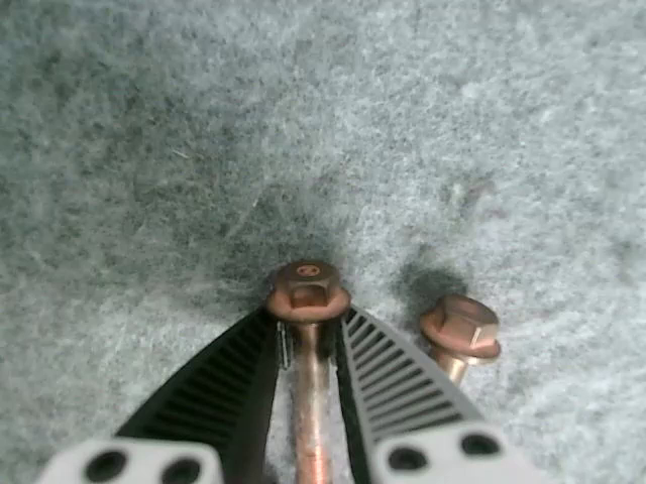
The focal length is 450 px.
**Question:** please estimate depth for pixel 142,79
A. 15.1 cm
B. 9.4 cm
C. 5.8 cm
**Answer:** B

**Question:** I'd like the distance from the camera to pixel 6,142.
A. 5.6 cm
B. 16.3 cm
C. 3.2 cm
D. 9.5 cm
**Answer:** D

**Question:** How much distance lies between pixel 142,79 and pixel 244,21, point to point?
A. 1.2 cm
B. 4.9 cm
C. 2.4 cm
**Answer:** C

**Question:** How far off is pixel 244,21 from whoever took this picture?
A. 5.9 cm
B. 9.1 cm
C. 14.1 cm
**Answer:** B

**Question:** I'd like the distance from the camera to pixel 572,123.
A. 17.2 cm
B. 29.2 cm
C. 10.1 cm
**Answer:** C

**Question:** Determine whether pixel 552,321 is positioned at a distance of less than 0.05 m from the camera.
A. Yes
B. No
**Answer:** B

